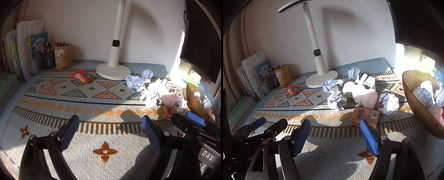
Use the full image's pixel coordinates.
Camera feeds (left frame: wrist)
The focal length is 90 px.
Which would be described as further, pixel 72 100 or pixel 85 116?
pixel 72 100

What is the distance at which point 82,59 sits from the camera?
0.429 m

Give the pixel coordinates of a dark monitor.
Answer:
(200, 41)

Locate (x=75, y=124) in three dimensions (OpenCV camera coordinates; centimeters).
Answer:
(-4.3, 3.9, 9.4)

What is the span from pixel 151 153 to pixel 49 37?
0.646 m

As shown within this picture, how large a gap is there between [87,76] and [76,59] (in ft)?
0.715

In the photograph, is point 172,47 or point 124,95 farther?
point 172,47

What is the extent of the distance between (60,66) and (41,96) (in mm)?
189

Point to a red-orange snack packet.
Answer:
[82, 76]

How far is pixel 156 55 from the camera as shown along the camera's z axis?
1.354ft

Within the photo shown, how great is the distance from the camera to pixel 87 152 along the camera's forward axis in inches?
4.76

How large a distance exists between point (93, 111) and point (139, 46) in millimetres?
401

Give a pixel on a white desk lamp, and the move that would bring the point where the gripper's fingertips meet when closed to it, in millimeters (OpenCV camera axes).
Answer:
(113, 71), offset (16, -123, 220)

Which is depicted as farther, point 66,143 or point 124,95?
point 124,95

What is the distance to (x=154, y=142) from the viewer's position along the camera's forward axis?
0.220 feet

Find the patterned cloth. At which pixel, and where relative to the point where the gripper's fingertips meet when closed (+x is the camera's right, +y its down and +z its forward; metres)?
(82, 152), offset (-0.048, 0.073, -0.010)

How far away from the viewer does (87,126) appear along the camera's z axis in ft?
0.544

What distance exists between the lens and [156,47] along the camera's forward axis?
384 millimetres

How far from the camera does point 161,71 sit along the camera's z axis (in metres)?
0.436

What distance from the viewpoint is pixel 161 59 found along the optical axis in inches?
16.86

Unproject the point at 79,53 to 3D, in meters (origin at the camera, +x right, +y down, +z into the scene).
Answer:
(-0.166, -0.212, 0.409)
